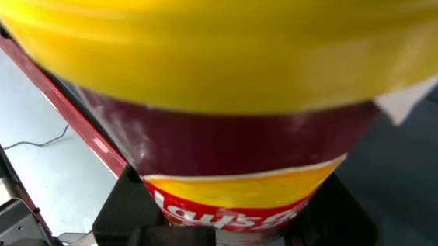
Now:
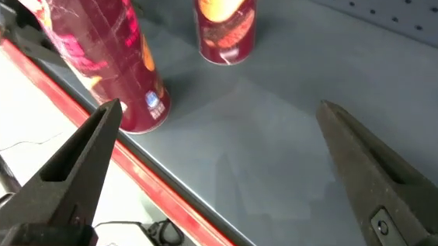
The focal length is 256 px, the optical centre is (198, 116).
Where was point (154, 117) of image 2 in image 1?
hidden
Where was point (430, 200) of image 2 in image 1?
on the gripper
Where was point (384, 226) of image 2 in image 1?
on the gripper
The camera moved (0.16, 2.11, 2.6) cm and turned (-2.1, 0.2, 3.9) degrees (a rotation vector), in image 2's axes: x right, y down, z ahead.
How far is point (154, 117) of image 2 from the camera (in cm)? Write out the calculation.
In image 1: hidden, so can't triangulate
Depth ~ 24.8 cm
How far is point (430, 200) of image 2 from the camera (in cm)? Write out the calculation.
In image 1: it moves with the camera, so can't triangulate
Depth ~ 6.8 cm
